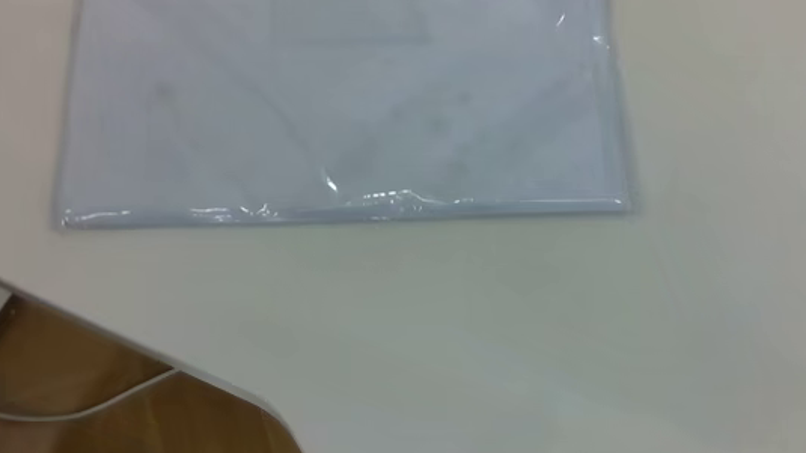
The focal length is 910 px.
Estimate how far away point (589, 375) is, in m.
0.471
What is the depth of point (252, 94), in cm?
53.1
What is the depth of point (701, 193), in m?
0.512
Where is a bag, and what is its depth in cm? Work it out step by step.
Pixel: (344, 72)
Opposite edges: (68, 82), (618, 82)
Span in the image = 618 - 68 = 550 px
Real span ≈ 31.8 cm
Distance = focal length · real span / span in the image = 910 · 31.8 / 550 = 52.6 cm
